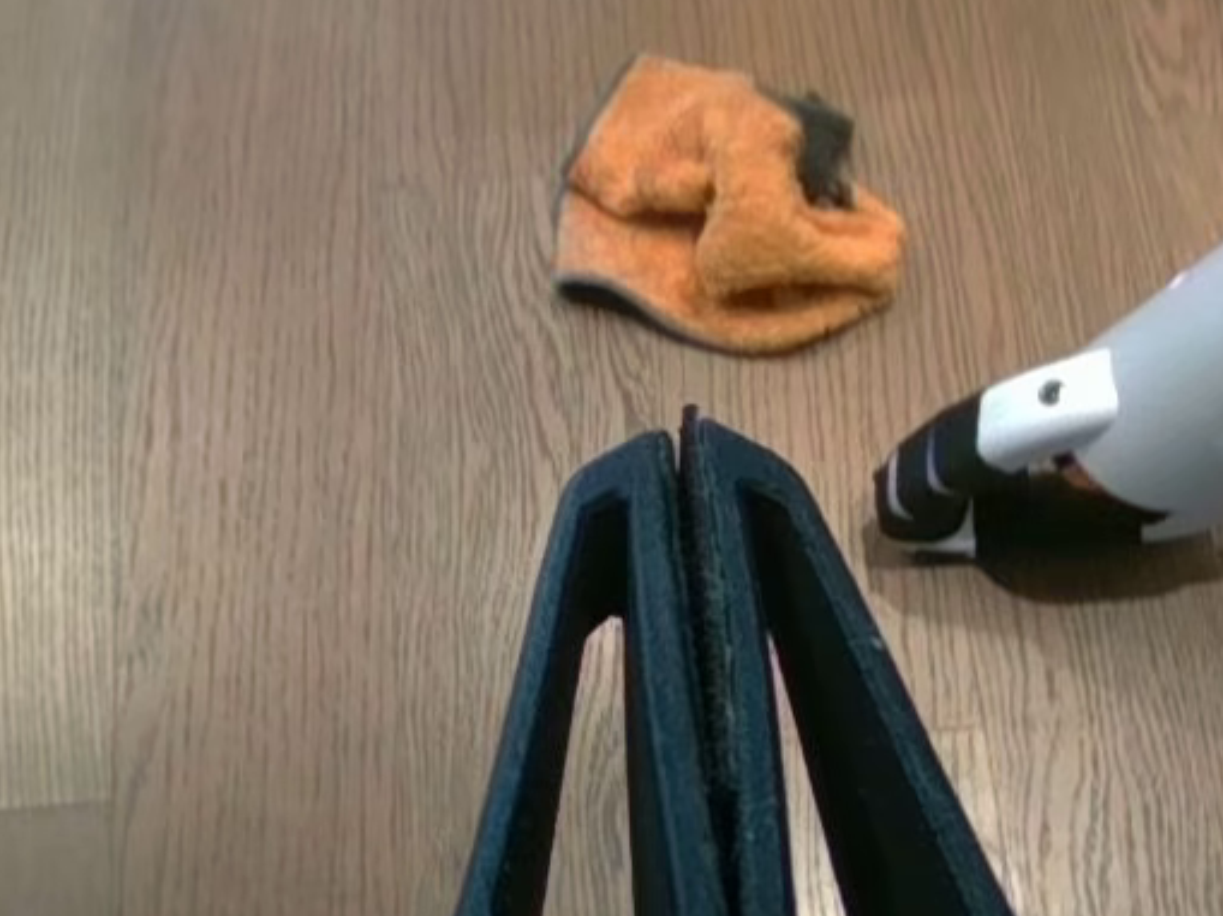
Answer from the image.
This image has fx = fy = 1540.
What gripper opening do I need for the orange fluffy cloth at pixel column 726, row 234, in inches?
4.7 in

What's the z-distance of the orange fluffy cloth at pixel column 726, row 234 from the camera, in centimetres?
70.3 cm

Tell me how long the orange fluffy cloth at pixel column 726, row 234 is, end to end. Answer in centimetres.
16.7 cm

